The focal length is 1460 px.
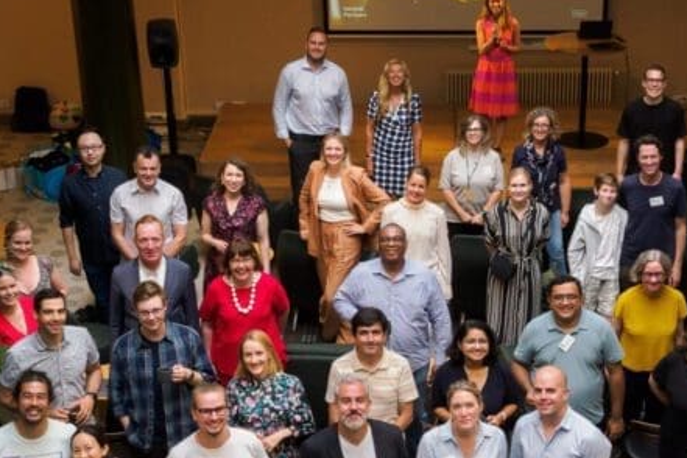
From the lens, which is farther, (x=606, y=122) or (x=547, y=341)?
(x=606, y=122)

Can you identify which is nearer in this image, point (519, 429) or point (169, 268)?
point (519, 429)

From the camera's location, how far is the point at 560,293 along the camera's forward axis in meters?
7.63

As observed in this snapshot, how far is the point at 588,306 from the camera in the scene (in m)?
9.34

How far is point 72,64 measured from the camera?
56.0ft

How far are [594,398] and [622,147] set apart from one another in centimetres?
350

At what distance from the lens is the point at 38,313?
7580mm

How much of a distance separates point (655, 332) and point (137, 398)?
115 inches

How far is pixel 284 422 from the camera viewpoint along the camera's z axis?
734 centimetres

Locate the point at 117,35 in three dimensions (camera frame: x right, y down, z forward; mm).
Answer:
(-2040, -1748, 13601)

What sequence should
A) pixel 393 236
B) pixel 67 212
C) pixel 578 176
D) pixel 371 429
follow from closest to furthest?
pixel 371 429, pixel 393 236, pixel 67 212, pixel 578 176

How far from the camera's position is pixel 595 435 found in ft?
22.3

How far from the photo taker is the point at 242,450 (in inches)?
272

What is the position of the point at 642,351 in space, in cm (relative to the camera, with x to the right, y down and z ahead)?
(172, 70, 828)

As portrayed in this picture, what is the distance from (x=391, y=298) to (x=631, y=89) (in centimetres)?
885

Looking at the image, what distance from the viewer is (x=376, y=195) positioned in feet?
32.4

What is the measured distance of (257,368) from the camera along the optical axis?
728cm

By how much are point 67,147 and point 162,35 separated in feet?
6.15

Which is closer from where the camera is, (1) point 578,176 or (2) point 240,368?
(2) point 240,368

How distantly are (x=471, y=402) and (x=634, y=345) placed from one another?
6.51ft

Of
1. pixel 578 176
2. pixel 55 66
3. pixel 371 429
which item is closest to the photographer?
pixel 371 429

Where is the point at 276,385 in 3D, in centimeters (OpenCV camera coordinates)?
(-34, 79, 733)

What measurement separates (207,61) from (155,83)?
656 millimetres
